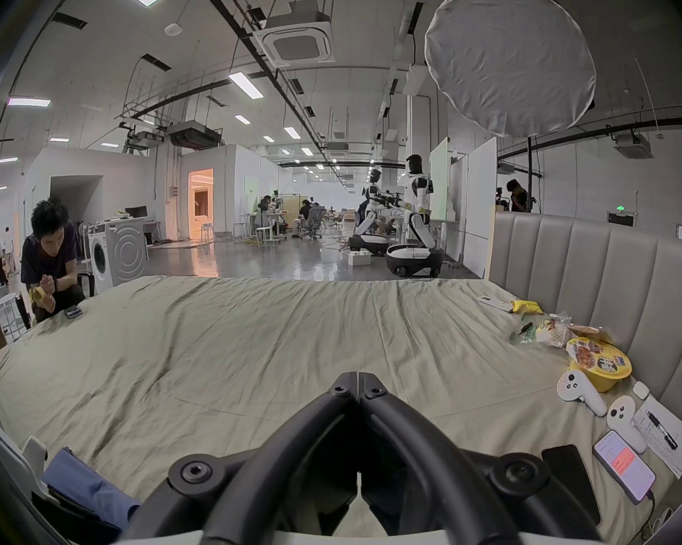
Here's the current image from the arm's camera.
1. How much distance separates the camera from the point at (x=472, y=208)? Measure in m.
It's about 2.870 m away.
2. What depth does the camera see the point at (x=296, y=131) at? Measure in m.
I'd estimate 6.704 m.
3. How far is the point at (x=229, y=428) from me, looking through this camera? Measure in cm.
Looks like 28.7 cm.
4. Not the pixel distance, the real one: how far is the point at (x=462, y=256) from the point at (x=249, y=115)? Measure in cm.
Just about 733.9 cm.
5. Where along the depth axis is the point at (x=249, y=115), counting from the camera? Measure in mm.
Roughly 6096 mm.
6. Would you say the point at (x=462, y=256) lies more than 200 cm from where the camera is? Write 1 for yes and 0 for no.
1
